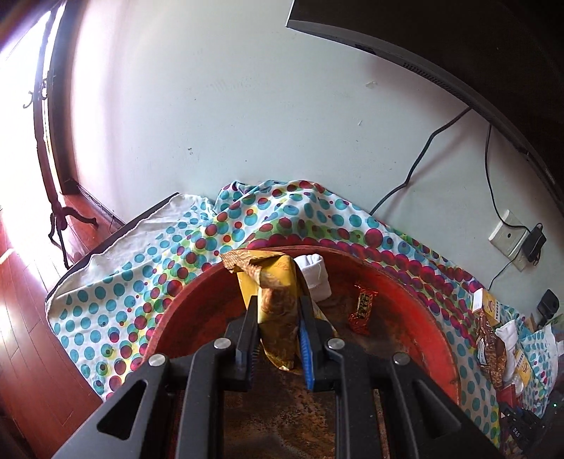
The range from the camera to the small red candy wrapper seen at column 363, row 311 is 22.7 centimeters.
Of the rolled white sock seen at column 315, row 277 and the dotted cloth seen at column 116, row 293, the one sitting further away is the dotted cloth.
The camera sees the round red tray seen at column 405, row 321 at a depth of 24.3 centimeters.
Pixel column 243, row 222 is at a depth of 36.7 centimeters.
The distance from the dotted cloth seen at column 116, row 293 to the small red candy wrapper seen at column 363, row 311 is 40.6 centimeters.
